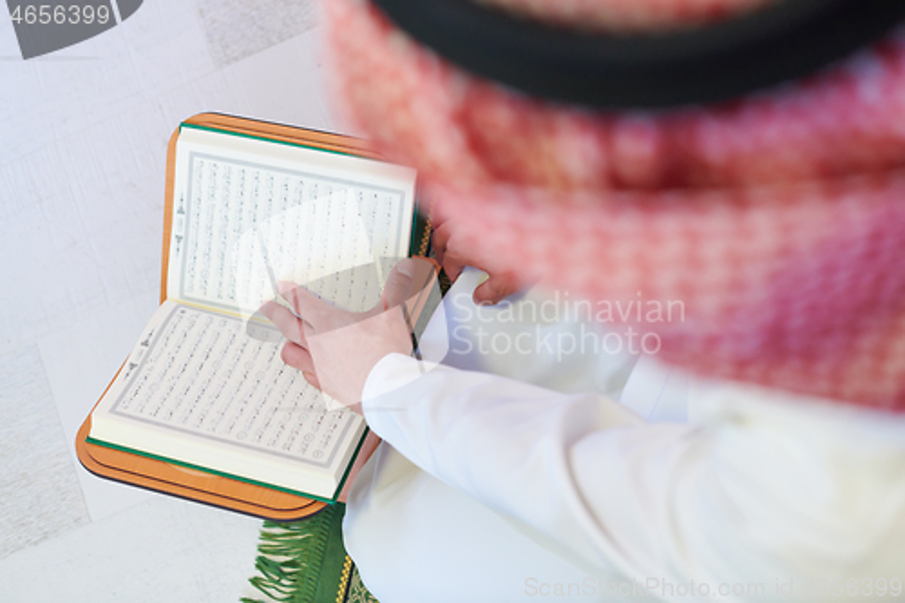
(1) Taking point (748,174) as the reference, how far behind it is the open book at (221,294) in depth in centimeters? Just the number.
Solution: 48.7
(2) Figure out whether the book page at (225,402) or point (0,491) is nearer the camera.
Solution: book page at (225,402)
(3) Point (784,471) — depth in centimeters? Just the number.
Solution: 41.8
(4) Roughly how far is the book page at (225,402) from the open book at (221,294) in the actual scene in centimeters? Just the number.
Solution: 10.6
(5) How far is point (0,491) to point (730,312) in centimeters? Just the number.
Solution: 96.1
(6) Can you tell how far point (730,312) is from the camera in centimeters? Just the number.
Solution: 34.2
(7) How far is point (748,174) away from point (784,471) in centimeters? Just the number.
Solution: 17.9
